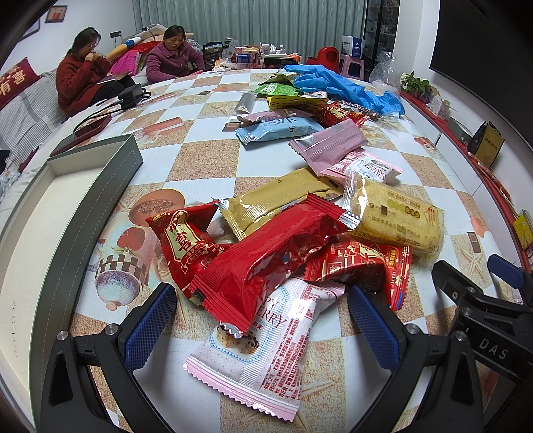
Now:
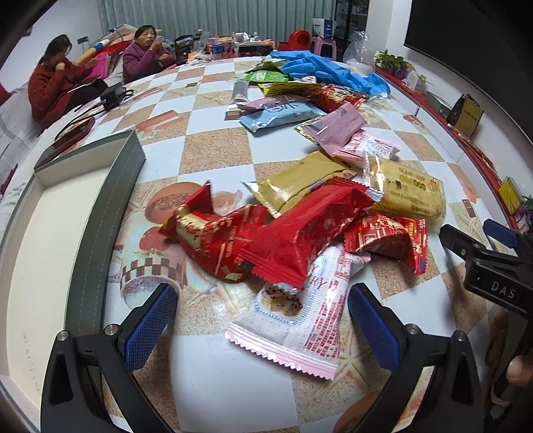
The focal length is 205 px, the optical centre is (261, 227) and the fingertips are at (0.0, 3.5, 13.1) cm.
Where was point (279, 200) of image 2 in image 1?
[248, 218]
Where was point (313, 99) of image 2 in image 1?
[317, 114]
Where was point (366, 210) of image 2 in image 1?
[338, 236]
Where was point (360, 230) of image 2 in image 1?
[326, 258]
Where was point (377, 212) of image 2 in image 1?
[353, 238]
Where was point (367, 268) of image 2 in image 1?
[336, 303]
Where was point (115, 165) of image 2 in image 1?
[108, 167]
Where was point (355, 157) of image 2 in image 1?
[342, 177]
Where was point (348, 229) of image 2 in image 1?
[314, 257]
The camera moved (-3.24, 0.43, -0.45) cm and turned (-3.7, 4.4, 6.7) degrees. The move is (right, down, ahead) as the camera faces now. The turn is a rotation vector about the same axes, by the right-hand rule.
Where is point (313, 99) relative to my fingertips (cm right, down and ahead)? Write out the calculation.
In image 1: (317, 114)
Lens distortion: too large to triangulate
Depth by eye ≈ 22.4 cm
Right of the camera ≈ 6.9 cm
Down from the camera ≈ -16.8 cm
Offset = (right, down, depth) − fingertips = (6.9, -16.8, 22.4) − (0.0, 3.5, 13.1) = (6.9, -20.3, 9.3) cm
Between the fingers? no
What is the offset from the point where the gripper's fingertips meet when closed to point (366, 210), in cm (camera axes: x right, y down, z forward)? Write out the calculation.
In image 1: (338, 236)
Lens distortion: too large to triangulate
Depth by eye ≈ 12.0 cm
Right of the camera ≈ 6.8 cm
Down from the camera ≈ -1.1 cm
Offset = (right, down, depth) − fingertips = (6.8, -1.1, 12.0) − (0.0, 3.5, 13.1) = (6.8, -4.6, -1.1) cm
Between the fingers? no
